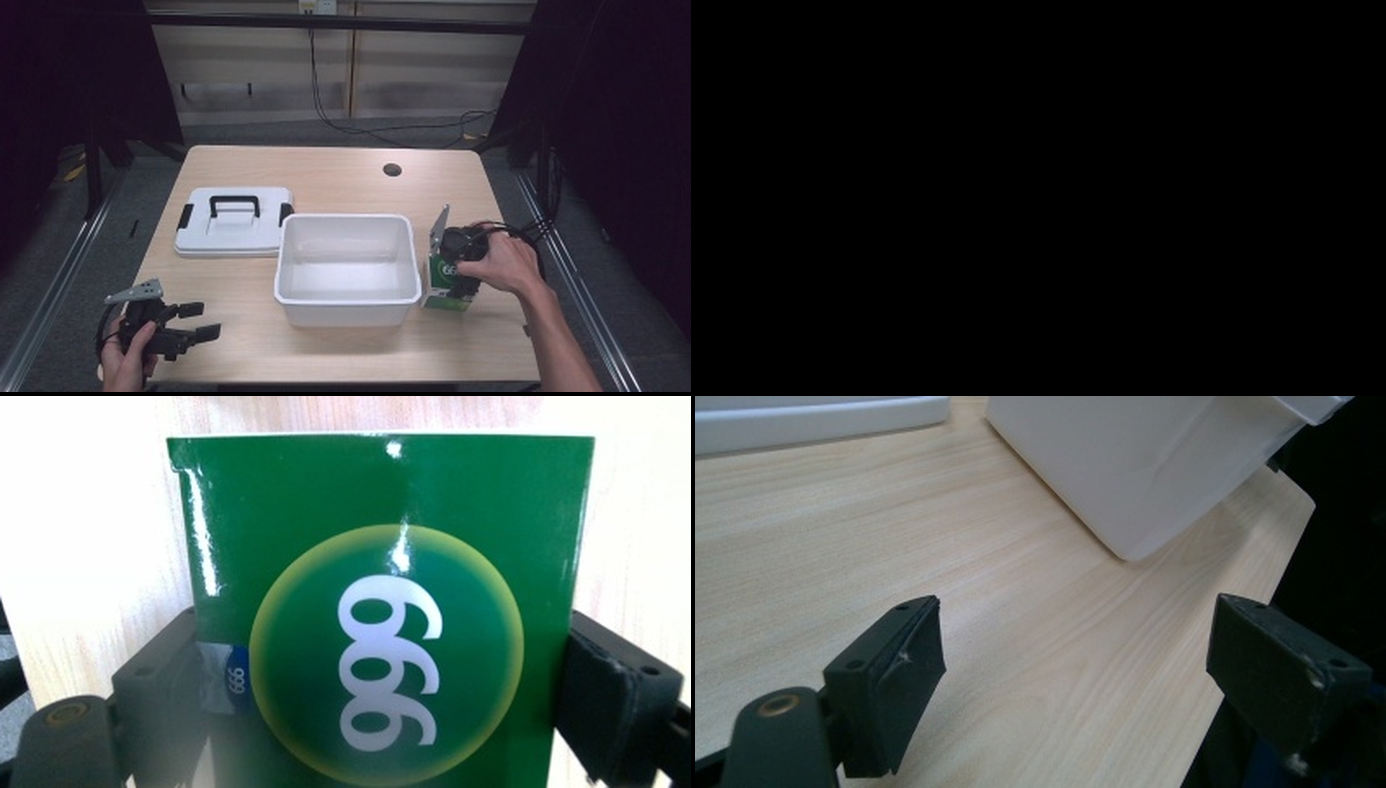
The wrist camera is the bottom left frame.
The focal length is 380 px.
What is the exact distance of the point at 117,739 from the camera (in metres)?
0.067

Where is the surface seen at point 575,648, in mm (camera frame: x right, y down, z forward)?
(46, 11, 75)

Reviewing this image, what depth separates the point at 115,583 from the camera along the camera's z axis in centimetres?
16.5

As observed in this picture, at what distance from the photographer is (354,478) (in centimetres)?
6.9

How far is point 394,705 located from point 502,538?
3.9cm

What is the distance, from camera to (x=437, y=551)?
0.071m

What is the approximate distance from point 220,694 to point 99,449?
0.437 ft

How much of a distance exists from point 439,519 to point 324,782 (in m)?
0.060

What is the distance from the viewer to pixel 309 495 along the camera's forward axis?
0.070 metres

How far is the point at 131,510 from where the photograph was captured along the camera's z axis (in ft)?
0.521

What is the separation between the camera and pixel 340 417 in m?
0.152

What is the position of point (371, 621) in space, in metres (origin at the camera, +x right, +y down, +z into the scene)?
(0.005, 0.006, 0.074)

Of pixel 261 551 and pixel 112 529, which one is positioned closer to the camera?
pixel 261 551

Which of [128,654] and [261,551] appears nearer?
[261,551]

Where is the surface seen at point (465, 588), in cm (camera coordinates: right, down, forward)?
(2.3, -0.1, 7.2)

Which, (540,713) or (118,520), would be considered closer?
(540,713)

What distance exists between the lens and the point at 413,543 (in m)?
0.071

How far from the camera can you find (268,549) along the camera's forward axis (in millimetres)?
72

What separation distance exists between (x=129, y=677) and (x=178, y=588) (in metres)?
0.109

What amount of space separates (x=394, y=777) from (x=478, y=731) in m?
0.020
